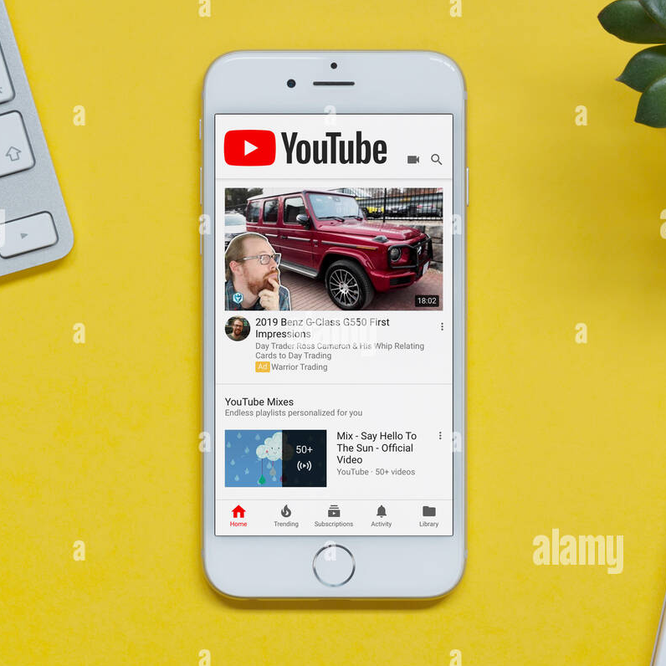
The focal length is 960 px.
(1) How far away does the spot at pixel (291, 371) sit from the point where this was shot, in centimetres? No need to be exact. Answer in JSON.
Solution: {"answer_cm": 25}
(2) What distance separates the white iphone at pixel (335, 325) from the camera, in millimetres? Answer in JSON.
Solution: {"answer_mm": 247}
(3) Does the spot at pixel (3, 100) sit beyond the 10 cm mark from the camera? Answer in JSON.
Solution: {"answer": true}
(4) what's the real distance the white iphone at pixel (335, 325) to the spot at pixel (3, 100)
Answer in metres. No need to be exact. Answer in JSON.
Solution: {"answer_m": 0.10}
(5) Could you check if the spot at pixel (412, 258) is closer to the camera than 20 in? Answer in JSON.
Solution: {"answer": true}
